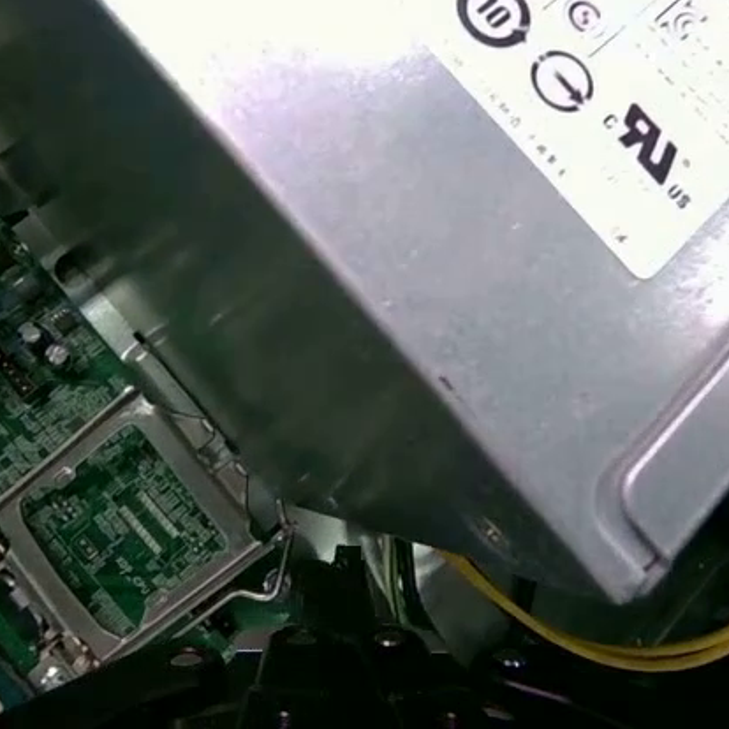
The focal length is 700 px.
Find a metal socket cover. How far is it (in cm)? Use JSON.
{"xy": [124, 537], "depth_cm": 17.7}
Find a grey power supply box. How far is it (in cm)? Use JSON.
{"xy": [432, 201], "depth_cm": 5.4}
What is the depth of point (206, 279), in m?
0.09
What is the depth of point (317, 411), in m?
0.09
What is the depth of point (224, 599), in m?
0.18
